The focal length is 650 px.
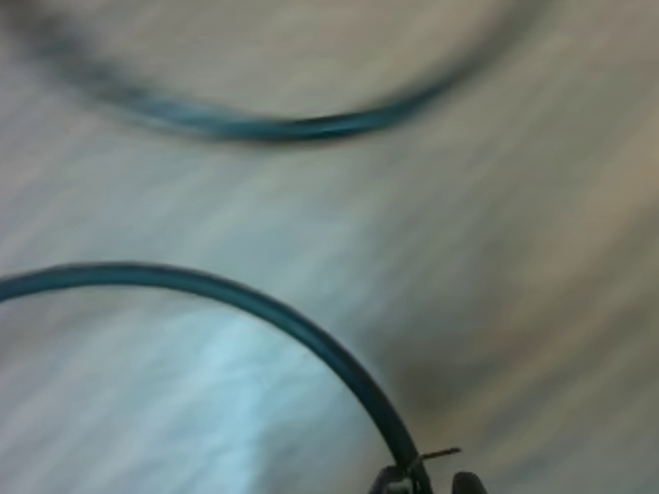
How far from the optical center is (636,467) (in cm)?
12.9

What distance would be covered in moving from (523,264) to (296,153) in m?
0.056

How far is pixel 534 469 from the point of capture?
0.131 m

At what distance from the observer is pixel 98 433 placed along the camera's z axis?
5.62 inches

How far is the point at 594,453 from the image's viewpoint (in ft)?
0.428

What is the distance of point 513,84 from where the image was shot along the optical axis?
0.144 m

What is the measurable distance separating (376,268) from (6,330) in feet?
0.257

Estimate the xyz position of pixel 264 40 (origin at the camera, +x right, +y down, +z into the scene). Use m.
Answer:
(-0.014, -0.046, 0.151)

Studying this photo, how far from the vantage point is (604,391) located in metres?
0.132

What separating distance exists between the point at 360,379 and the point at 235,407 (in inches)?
1.05

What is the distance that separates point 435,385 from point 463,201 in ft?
0.135

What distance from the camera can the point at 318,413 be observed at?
0.138 metres

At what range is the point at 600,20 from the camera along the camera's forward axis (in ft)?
0.472

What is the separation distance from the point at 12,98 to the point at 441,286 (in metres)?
0.102

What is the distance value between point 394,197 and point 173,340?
56mm

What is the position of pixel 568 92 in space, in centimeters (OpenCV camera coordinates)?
(5.5, -3.6, 14.2)

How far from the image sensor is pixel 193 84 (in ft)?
0.497

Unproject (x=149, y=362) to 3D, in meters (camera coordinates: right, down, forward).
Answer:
(-0.037, 0.024, 0.144)
